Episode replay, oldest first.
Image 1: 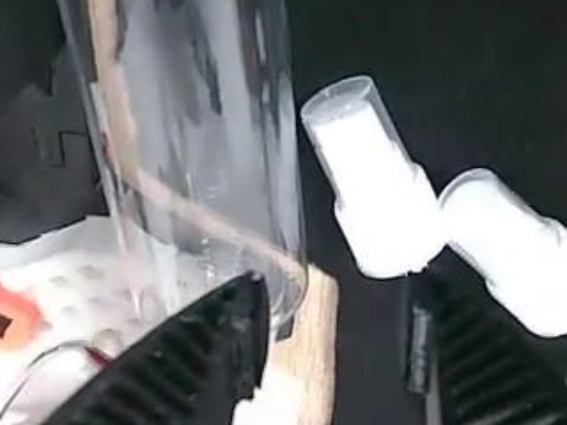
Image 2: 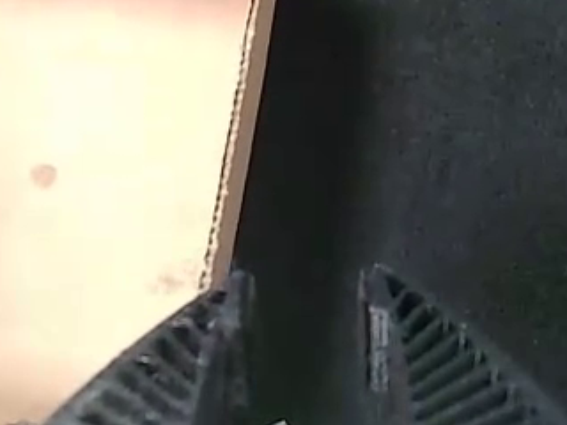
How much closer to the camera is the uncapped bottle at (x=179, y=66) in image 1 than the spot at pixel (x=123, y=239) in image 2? 2.0 inches.
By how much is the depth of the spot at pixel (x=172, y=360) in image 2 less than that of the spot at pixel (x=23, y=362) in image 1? 4.3 inches.
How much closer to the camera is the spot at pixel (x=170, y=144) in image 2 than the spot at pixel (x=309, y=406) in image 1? 1.5 inches.
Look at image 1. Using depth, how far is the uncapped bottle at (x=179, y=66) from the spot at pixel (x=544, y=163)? 3.4 inches.
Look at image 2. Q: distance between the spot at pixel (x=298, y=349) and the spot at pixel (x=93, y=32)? 3.8 inches.
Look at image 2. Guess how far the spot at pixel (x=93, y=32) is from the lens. 8.3 inches.
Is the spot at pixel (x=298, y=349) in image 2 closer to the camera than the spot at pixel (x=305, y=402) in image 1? Yes.
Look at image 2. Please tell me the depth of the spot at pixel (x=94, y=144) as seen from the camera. 8.1 inches.
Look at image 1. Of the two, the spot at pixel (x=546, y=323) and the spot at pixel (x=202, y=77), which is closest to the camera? The spot at pixel (x=202, y=77).
